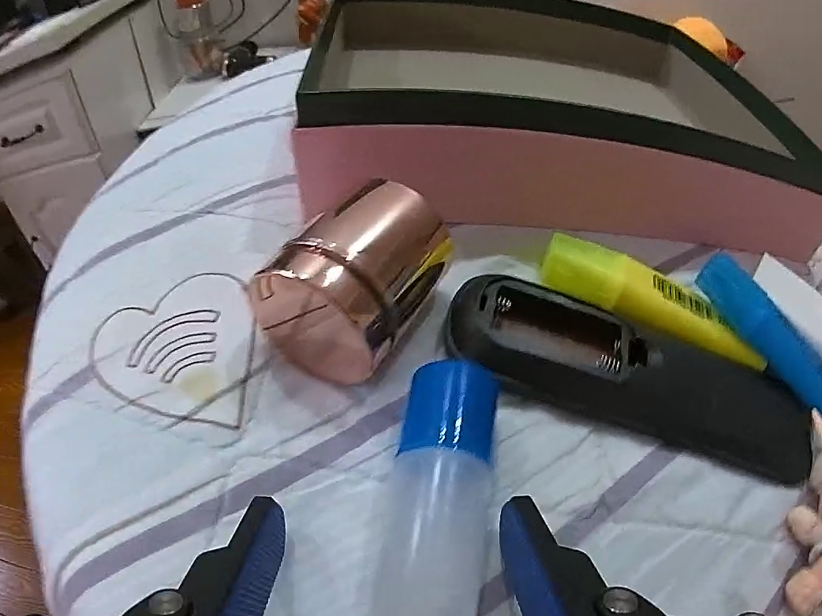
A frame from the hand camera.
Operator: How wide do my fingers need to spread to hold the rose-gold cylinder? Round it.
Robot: 0.04 m
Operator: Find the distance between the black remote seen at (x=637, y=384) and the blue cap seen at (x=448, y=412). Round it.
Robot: 0.07 m
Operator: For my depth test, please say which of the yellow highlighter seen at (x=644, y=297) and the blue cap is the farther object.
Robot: the yellow highlighter
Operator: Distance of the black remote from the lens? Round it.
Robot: 0.14 m
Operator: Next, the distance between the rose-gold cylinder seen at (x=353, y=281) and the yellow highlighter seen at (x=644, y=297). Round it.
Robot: 0.11 m
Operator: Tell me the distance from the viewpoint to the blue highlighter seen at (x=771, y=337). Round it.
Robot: 0.14 m
